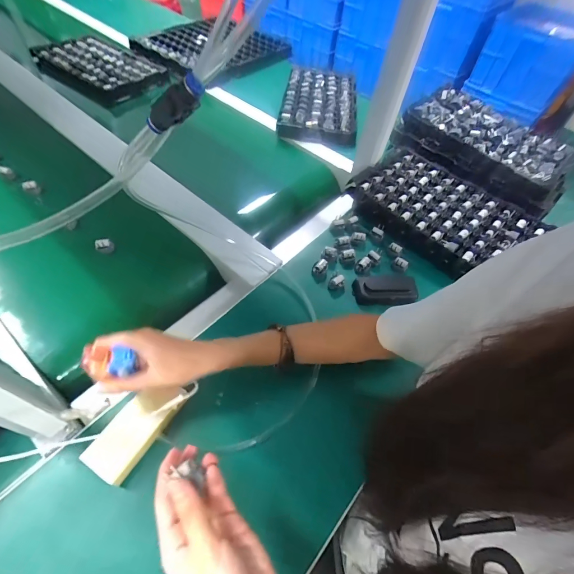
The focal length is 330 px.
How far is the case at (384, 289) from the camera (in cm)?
55.1
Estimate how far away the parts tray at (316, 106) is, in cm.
89.8
